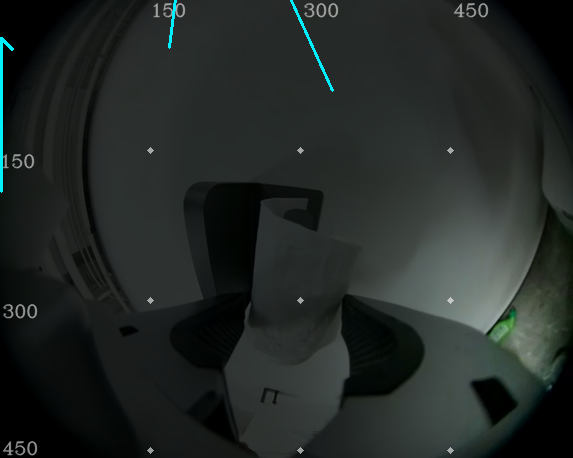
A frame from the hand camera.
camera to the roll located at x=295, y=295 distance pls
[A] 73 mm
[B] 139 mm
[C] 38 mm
A
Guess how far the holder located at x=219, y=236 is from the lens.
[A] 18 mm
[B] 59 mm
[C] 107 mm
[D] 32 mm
C
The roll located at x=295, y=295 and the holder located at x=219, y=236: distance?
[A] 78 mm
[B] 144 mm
A
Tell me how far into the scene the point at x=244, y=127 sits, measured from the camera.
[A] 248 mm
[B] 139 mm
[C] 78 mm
B
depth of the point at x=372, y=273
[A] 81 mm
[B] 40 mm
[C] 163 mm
C
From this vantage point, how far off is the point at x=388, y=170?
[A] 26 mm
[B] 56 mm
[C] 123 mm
C
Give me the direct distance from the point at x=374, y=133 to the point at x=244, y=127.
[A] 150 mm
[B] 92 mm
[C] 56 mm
A
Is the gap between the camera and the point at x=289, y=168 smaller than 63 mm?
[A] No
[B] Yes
A
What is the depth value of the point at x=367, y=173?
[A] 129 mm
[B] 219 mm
A
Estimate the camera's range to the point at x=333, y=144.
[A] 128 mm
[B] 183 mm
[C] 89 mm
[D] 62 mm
A
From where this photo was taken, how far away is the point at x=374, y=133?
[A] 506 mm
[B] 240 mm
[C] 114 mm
C
